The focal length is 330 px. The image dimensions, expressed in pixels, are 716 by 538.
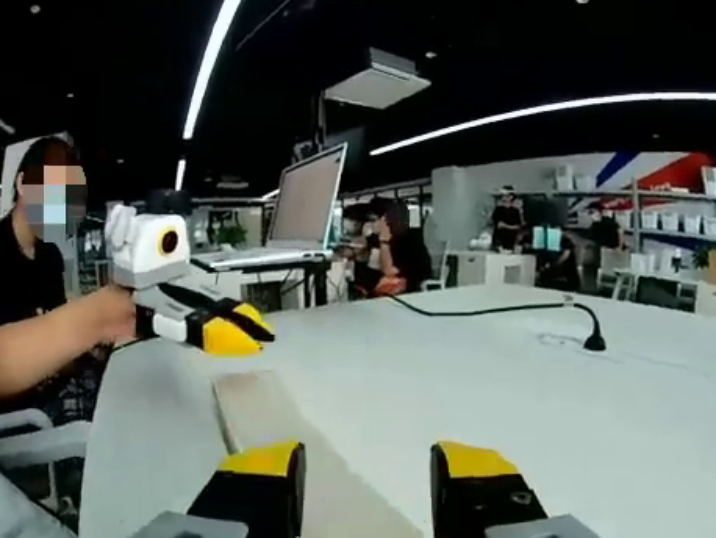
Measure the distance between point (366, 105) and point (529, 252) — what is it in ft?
8.951

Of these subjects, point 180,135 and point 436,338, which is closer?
point 436,338

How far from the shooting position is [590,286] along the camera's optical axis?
3.614 metres

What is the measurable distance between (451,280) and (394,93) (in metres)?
2.209

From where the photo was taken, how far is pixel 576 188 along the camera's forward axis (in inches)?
165.17

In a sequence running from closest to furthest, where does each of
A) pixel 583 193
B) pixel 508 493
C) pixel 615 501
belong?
pixel 508 493 < pixel 615 501 < pixel 583 193

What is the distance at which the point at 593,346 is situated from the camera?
384mm

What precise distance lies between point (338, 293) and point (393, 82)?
7.452 feet

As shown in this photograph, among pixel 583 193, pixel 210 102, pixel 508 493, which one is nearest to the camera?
pixel 508 493

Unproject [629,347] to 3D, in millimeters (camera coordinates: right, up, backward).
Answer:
(426, -114, -377)

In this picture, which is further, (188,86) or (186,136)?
(186,136)

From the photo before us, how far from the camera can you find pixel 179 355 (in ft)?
1.306

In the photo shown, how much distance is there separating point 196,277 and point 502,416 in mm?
336

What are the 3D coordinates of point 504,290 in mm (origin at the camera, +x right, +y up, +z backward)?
(458, -61, -964)

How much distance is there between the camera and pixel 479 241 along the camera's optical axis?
4237 mm

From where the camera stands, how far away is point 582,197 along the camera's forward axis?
13.395 ft

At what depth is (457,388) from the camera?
31.0 cm

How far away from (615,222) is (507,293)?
4110 millimetres

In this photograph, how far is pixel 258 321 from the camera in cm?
30.4

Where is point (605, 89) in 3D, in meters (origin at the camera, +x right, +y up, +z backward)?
(2.849, 2.200, -2.620)

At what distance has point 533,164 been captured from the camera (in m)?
4.642

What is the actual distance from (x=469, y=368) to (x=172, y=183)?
6283 mm

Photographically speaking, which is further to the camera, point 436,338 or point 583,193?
point 583,193
